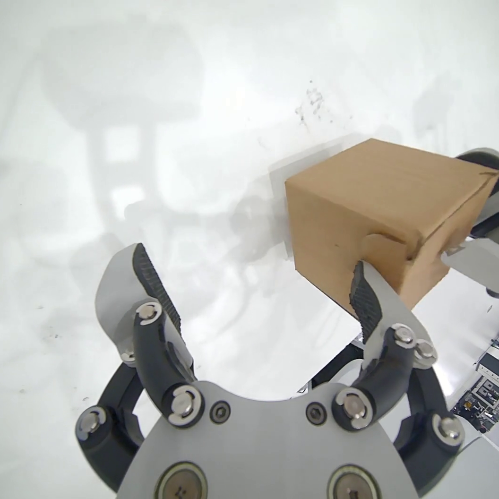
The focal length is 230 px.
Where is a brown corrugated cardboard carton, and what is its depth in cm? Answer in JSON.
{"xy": [387, 205], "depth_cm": 10.7}
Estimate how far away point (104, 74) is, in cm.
9.6
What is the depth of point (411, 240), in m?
0.096
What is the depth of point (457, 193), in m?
0.104
